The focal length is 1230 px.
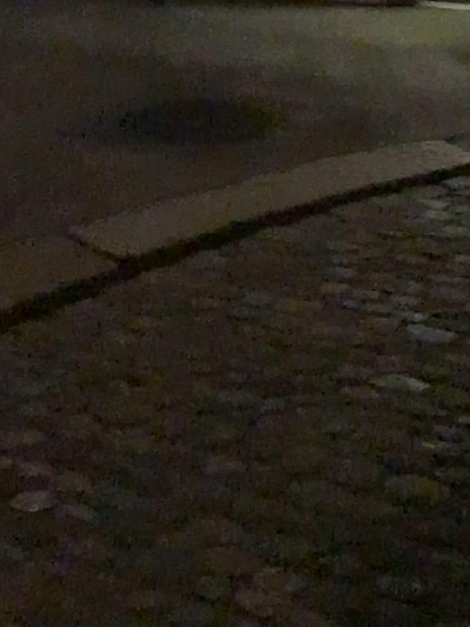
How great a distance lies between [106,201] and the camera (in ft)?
12.8

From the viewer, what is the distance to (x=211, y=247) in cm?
366

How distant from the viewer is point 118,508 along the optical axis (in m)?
2.42

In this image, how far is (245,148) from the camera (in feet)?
14.5

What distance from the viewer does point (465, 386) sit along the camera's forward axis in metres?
2.82

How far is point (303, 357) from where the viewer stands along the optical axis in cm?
299

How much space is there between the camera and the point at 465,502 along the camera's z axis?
7.84 ft

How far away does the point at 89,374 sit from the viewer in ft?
9.65

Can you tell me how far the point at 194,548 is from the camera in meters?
2.29
